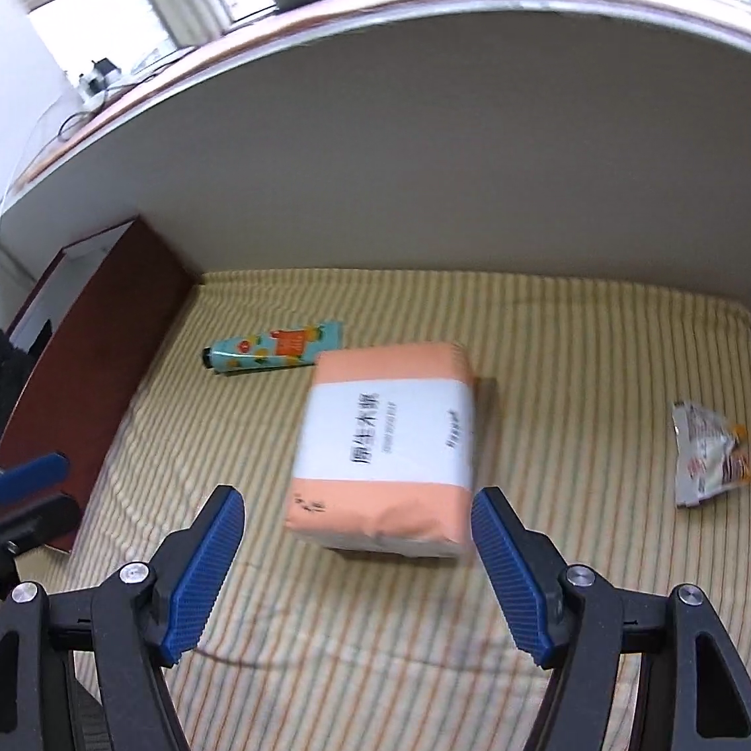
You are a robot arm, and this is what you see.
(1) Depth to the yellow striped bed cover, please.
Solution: The distance from the camera to the yellow striped bed cover is 18.1 cm.
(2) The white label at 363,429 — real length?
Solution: At its longest, the white label at 363,429 measures roughly 8.6 cm.
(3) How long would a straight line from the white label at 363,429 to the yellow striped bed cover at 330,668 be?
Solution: The segment joining the white label at 363,429 and the yellow striped bed cover at 330,668 has a length of 13.2 cm.
